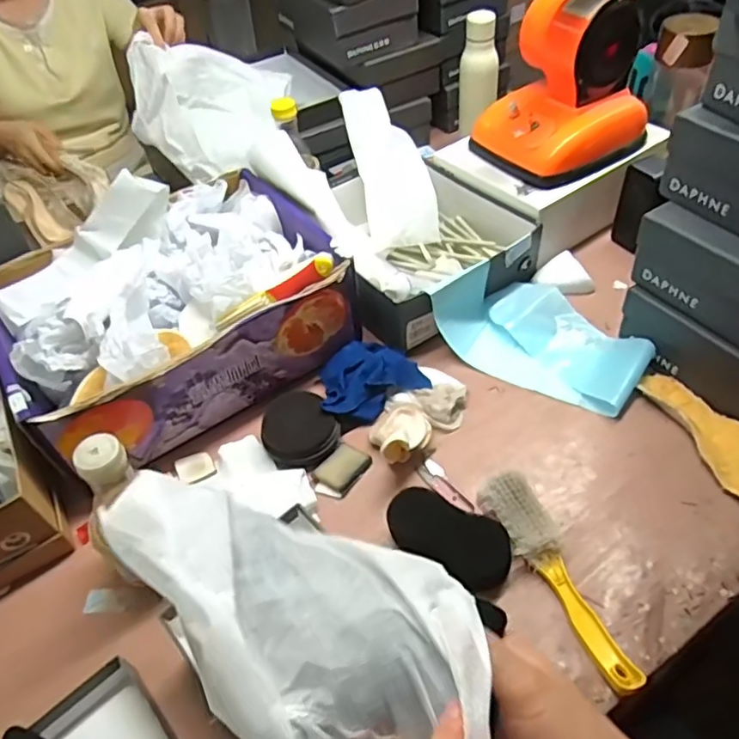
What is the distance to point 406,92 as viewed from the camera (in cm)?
110.0

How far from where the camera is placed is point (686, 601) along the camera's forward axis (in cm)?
56.3

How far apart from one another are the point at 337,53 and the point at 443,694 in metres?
1.00

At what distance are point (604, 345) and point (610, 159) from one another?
0.981 ft

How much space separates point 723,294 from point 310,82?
88.3 cm

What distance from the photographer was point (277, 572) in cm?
35.4

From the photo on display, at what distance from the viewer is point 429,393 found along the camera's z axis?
29.60 inches

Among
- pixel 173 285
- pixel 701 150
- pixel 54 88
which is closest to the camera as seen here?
pixel 701 150

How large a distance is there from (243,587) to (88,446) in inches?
9.35

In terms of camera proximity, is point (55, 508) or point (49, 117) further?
point (49, 117)

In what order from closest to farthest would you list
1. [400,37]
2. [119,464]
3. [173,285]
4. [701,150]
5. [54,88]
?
[119,464] → [701,150] → [173,285] → [400,37] → [54,88]

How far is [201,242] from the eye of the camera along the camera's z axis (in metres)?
0.75

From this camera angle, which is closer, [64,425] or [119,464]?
[119,464]

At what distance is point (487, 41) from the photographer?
0.99 m

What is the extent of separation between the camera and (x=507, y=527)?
1.998ft

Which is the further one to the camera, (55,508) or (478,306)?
(478,306)

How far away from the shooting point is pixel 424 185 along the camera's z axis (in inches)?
35.89

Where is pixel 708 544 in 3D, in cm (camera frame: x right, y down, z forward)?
(33.3, 17.2, 59.6)

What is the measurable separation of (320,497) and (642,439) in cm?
37.3

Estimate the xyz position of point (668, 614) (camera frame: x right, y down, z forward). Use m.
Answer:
(0.276, 0.226, 0.559)

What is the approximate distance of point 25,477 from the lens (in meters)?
0.62

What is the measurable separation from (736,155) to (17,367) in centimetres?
76.7

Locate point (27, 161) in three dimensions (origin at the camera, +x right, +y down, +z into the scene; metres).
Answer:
(-0.591, -0.359, 1.050)
